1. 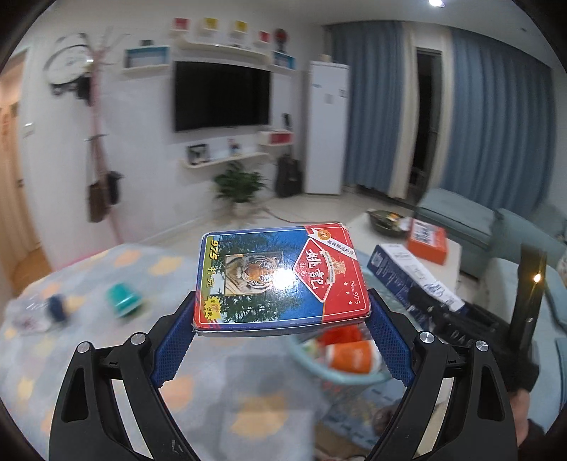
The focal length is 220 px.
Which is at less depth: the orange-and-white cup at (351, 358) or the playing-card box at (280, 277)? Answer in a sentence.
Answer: Out of the orange-and-white cup at (351, 358) and the playing-card box at (280, 277), closest to the camera is the playing-card box.
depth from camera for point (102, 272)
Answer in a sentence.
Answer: Looking through the camera, point (102, 272) is about 27.7 cm away.
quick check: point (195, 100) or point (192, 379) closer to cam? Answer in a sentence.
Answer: Looking at point (195, 100) and point (192, 379), the camera sits closer to point (192, 379).
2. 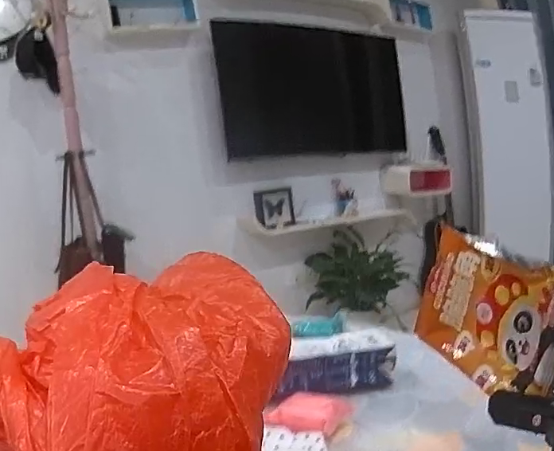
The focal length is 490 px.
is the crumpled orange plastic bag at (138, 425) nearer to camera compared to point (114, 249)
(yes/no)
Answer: Yes
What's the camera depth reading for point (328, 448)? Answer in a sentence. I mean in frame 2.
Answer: The range from the camera to point (328, 448) is 33.9 cm.
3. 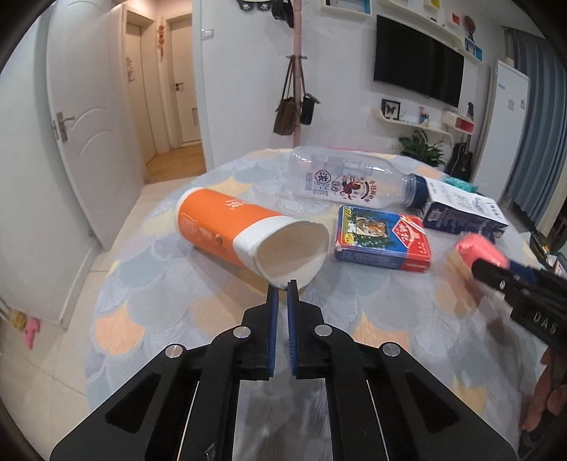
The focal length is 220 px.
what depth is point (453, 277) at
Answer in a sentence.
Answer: Point (453, 277) appears at a camera distance of 16.2 cm.
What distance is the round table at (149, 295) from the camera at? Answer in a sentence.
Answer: The distance between the lens and the round table at (149, 295) is 15.8 cm.
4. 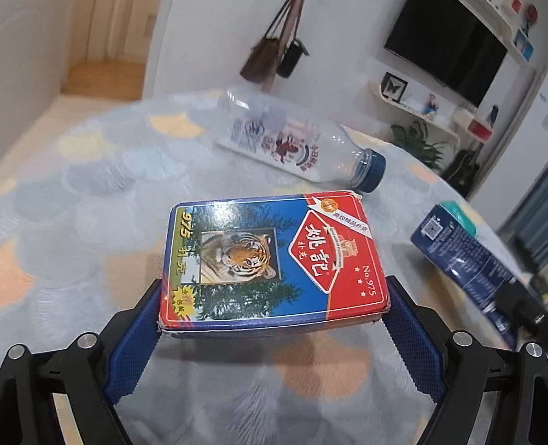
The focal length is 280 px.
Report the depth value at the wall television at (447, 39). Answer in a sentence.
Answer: The wall television at (447, 39) sits 132.9 cm from the camera.
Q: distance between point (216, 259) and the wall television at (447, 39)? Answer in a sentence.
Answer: The straight-line distance between point (216, 259) and the wall television at (447, 39) is 209.2 cm.
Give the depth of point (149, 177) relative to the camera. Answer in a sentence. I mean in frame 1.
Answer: Point (149, 177) sits 143.8 cm from the camera.
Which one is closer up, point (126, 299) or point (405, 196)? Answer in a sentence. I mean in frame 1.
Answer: Weighing point (126, 299) against point (405, 196) for camera distance, the nearer is point (126, 299).
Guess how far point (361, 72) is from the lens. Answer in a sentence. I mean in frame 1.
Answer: Relative to the camera, point (361, 72) sits at a depth of 203.2 cm.
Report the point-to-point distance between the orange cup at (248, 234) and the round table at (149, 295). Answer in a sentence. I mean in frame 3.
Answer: In the real scene, the orange cup at (248, 234) and the round table at (149, 295) are separated by 11.3 cm, point to point.
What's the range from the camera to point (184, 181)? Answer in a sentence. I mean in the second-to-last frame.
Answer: Looking through the camera, point (184, 181) is about 187.7 cm away.
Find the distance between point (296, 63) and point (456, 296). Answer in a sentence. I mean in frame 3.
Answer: The distance from point (296, 63) to point (456, 296) is 142.3 cm.
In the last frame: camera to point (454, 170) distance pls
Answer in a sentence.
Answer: The distance between the camera and point (454, 170) comes out to 215.9 cm.
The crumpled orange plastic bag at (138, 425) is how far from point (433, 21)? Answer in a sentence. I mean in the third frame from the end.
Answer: Measured point to point, point (433, 21) and the crumpled orange plastic bag at (138, 425) are 309.2 cm apart.
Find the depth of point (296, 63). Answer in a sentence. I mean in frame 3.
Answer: Relative to the camera, point (296, 63) sits at a depth of 103.6 cm.
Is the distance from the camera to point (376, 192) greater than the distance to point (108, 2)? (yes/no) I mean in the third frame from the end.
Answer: Yes
